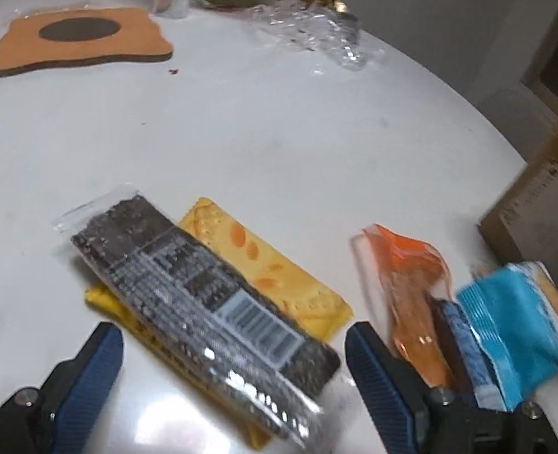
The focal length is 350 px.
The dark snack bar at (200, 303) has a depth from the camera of 11.9 centimetres.
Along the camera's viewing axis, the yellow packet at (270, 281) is 14.3 centimetres out.
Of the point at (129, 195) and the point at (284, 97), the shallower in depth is the point at (129, 195).
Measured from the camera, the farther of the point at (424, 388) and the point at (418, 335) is the point at (418, 335).
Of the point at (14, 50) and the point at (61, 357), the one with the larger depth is the point at (14, 50).
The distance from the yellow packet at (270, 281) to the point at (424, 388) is 7.9 centimetres.
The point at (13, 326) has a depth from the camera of 10.5 centimetres.
